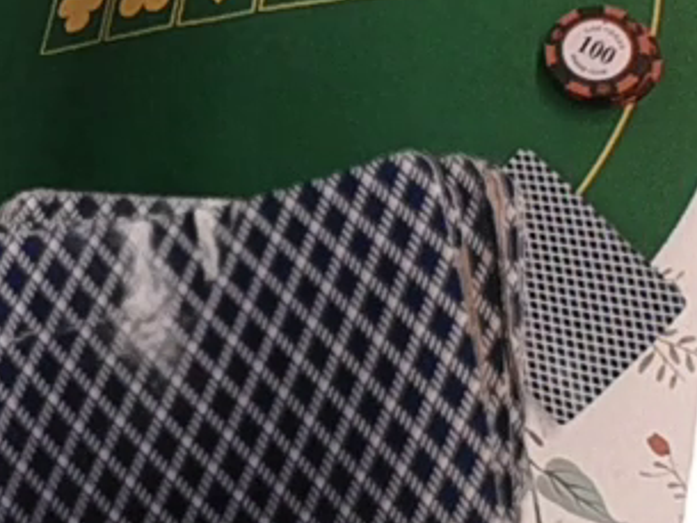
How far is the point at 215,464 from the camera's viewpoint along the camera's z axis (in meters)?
0.065

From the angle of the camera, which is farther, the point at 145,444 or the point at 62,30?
the point at 62,30

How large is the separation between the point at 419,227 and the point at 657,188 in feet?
0.732

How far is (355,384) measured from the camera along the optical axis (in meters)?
0.067

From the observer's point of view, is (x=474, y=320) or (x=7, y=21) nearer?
(x=474, y=320)

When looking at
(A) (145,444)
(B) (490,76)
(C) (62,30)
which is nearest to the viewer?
(A) (145,444)

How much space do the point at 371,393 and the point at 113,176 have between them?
306mm

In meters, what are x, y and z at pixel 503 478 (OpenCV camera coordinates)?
(0.014, 0.019, 0.066)

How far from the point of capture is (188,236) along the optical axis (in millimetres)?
67

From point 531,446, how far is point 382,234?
0.679ft

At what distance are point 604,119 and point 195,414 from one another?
0.248 meters

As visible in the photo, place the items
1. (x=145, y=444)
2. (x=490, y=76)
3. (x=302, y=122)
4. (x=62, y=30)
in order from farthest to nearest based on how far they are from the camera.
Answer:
1. (x=62, y=30)
2. (x=302, y=122)
3. (x=490, y=76)
4. (x=145, y=444)

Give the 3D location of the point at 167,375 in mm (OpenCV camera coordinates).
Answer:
(-15, 10, 66)

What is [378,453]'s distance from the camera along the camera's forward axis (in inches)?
2.59

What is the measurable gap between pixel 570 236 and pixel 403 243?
0.212 metres

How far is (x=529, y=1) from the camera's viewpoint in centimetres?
30.3

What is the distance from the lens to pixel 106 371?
64 mm

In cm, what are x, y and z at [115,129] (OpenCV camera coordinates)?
(-11.1, -6.4, 35.7)

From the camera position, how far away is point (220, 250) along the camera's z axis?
0.068 metres

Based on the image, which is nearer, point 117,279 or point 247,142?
point 117,279

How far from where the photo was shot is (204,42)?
0.354m

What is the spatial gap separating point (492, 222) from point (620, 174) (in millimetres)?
219

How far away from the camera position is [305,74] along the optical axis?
32.9 centimetres
